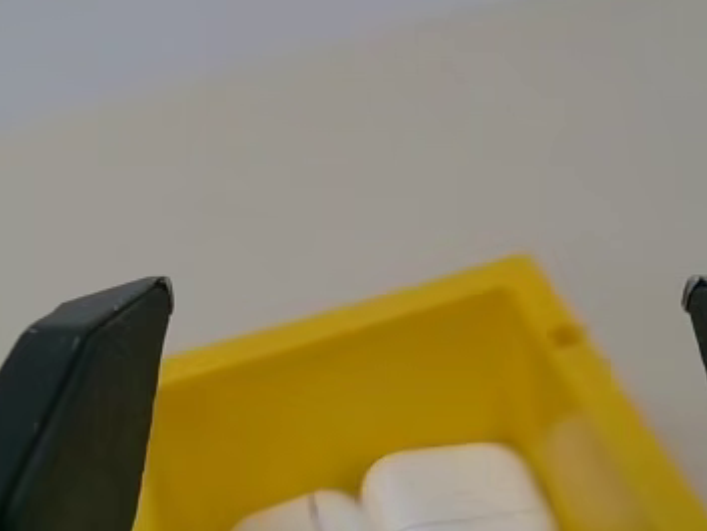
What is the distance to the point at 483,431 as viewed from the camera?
0.237 meters

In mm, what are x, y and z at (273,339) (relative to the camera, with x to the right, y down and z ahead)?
(-21, 20, 210)

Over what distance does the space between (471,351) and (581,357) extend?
3.7cm

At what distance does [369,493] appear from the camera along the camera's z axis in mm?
223

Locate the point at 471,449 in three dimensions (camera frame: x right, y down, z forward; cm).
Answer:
(3.4, 5.4, 22.9)

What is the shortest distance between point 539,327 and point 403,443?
2.36 inches

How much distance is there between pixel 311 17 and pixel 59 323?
1.466 feet

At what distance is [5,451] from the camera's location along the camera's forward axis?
61 millimetres

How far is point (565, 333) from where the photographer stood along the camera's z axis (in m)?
0.200

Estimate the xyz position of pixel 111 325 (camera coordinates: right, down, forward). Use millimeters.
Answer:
(-24, 6, 78)

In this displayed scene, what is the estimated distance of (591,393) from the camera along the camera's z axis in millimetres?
185

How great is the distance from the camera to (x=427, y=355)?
0.726 ft

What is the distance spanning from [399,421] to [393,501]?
25mm

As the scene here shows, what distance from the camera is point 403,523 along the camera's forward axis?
8.27 inches

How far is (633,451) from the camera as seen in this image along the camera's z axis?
17.2 cm

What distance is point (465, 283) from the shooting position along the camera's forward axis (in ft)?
0.712

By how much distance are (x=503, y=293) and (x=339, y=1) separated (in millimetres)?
331
